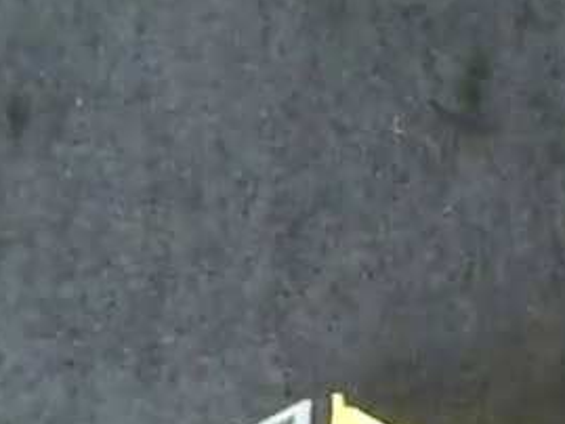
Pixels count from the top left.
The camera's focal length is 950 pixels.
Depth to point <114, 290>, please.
13.9 centimeters

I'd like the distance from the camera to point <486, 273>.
13.3 centimeters

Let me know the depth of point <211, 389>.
13.6 centimeters

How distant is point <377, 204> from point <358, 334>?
1.9 centimeters

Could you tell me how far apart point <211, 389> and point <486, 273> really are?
4.2 centimeters

